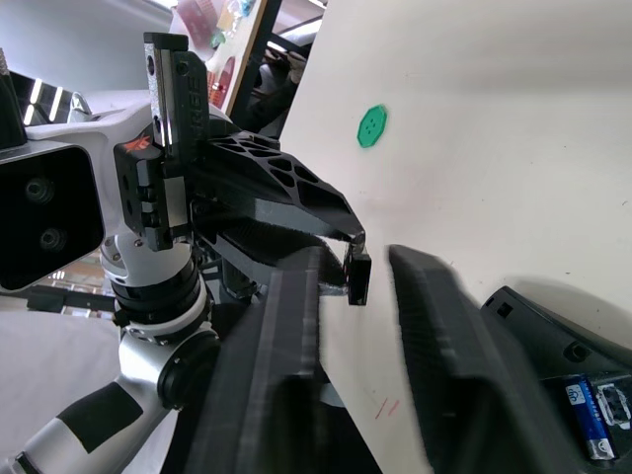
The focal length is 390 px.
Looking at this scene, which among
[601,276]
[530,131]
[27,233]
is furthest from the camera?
[530,131]

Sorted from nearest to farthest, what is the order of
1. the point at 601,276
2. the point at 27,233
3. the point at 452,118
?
the point at 27,233 < the point at 601,276 < the point at 452,118

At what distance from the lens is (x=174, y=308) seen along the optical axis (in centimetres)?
31.6

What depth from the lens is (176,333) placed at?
335mm

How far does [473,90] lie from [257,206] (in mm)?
239

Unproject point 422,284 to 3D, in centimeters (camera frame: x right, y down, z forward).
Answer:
(2.1, 1.0, 7.5)

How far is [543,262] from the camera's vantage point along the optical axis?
21.4cm

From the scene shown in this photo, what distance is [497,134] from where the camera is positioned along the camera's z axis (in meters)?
0.261

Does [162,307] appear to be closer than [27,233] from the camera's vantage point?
No

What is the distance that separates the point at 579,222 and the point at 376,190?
0.607 ft

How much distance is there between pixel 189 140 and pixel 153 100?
0.061 feet

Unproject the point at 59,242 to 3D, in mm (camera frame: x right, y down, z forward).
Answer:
(-89, 3, 135)

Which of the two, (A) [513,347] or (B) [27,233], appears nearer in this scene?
(A) [513,347]

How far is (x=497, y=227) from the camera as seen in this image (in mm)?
245

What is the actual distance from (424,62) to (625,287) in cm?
25.3

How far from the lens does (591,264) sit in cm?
19.3

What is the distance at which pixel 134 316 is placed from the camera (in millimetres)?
313

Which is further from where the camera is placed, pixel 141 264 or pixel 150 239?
pixel 141 264

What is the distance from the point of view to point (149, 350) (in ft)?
1.122

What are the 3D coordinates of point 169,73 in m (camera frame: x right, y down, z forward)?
(-0.050, -0.055, 0.133)

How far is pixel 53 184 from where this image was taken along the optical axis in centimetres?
12.9

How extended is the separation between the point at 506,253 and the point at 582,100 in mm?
95

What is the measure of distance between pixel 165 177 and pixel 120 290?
18.3 cm
